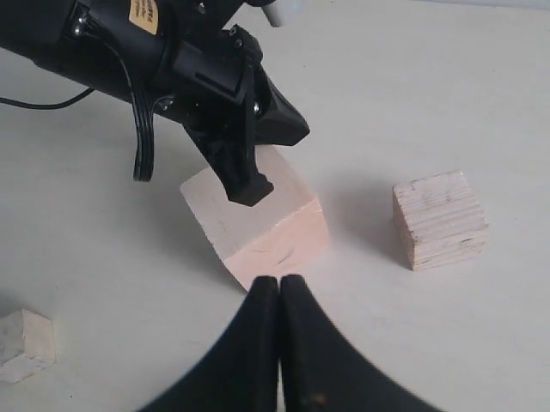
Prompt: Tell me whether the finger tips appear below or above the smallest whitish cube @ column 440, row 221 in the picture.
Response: Below.

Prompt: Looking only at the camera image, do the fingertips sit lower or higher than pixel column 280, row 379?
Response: Higher.

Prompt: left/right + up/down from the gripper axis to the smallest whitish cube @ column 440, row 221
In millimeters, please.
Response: Right 116 millimeters / down 50 millimeters.

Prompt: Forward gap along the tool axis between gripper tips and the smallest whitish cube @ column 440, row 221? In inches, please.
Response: 6.6 inches.

